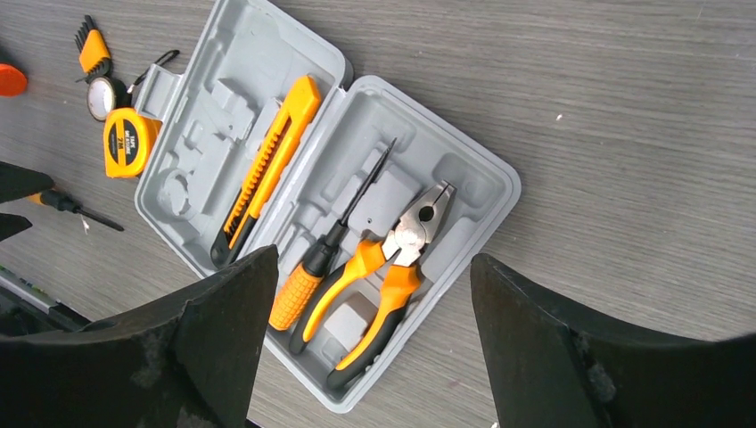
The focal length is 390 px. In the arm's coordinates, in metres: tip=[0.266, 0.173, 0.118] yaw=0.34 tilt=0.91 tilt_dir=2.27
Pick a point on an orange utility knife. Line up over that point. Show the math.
Orange utility knife: at (300, 104)
Where the gripper would land: (433, 238)
Offset right in the picture ≈ -0.087 m
Offset up in the picture ≈ 0.084 m
Picture right, in the arm's axes = (cos(yaw), sin(yaw)) = (cos(0.34), sin(0.34)) = (0.943, 0.333)
Picture up, in the arm's axes = (-sin(yaw), cos(yaw)) = (-0.333, 0.943)
Move = offset right × picture right + offset up × picture up = -0.087 × (0.943, 0.333) + 0.084 × (-0.333, 0.943) = (-0.110, 0.050) m
Goal = tip + move = (0.266, 0.173) + (-0.110, 0.050) = (0.156, 0.223) m
Length of the move = √((-0.110)² + 0.050²) = 0.121 m
Lined up before moving (within 0.02 m)? 0.121 ≥ 0.02, so no
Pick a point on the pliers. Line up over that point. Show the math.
Pliers: at (413, 232)
Where the gripper would land: (433, 238)
Offset right in the picture ≈ -0.012 m
Offset up in the picture ≈ 0.003 m
Picture right, in the arm's axes = (cos(yaw), sin(yaw)) = (cos(0.34), sin(0.34)) = (0.943, 0.333)
Picture up, in the arm's axes = (-sin(yaw), cos(yaw)) = (-0.333, 0.943)
Move = offset right × picture right + offset up × picture up = -0.012 × (0.943, 0.333) + 0.003 × (-0.333, 0.943) = (-0.012, -0.001) m
Goal = tip + move = (0.266, 0.173) + (-0.012, -0.001) = (0.254, 0.172) m
Length of the move = √((-0.012)² + (-0.001)²) = 0.012 m
Lined up before moving (within 0.02 m)? 0.012 < 0.02, so yes
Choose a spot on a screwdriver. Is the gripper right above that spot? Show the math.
Screwdriver: at (310, 271)
Where the gripper would land: (433, 238)
Offset right in the picture ≈ -0.084 m
Offset up in the picture ≈ -0.027 m
Picture right, in the arm's axes = (cos(yaw), sin(yaw)) = (cos(0.34), sin(0.34)) = (0.943, 0.333)
Picture up, in the arm's axes = (-sin(yaw), cos(yaw)) = (-0.333, 0.943)
Move = offset right × picture right + offset up × picture up = -0.084 × (0.943, 0.333) + (-0.027) × (-0.333, 0.943) = (-0.070, -0.053) m
Goal = tip + move = (0.266, 0.173) + (-0.070, -0.053) = (0.196, 0.120) m
Length of the move = √((-0.070)² + (-0.053)²) = 0.088 m
Lined up (within 0.02 m)? 0.088 ≥ 0.02, so no
